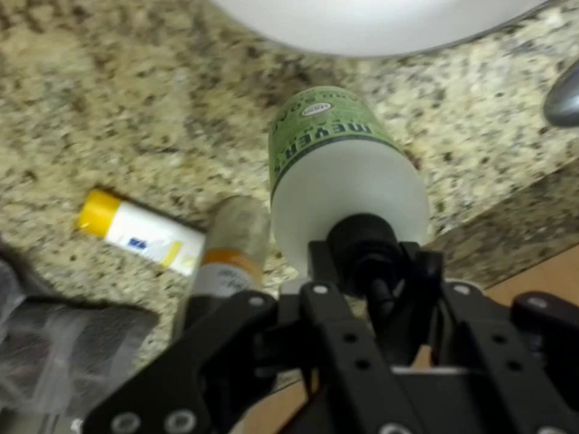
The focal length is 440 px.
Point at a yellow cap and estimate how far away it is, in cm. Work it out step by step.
Location: (101, 204)
Edges: (88, 233), (107, 193)
Apparent size = sqrt((107 - 88)**2 + (233 - 193)**2) = 44 px
True size ~ 3.8 cm
Distance = focal length * true size / apparent size = 440 * 3.8 / 44 = 38.0 cm
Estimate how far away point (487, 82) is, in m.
0.31
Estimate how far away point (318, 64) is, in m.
0.31
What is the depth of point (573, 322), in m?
0.11
